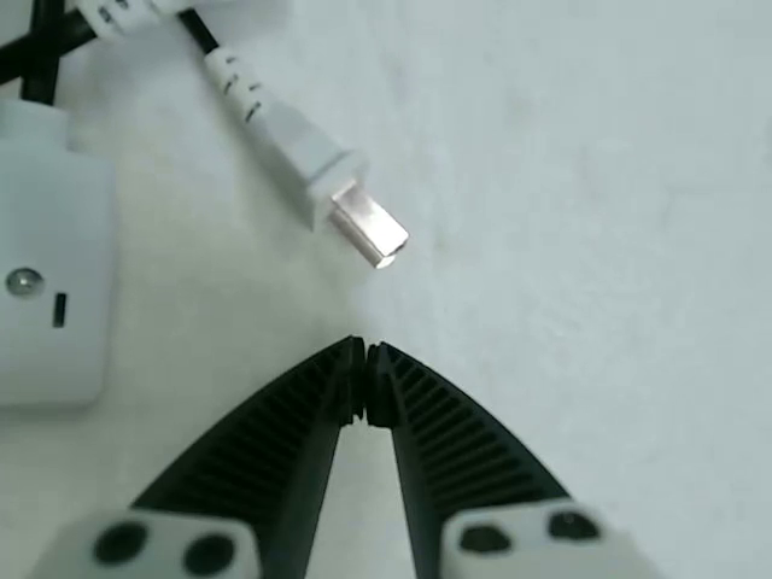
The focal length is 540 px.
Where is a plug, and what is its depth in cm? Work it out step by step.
Pixel: (322, 175)
Edge pixels: (226, 48), (391, 262)
Size in the image = √((391 - 226)² + (262 - 48)²) = 270 px
Physical size ≈ 5.2 cm
Depth = focal length · physical size / size in the image = 540 · 5.2 / 270 = 10.4 cm
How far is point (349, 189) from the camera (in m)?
0.10
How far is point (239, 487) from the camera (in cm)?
8.3
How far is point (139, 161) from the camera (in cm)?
11.4
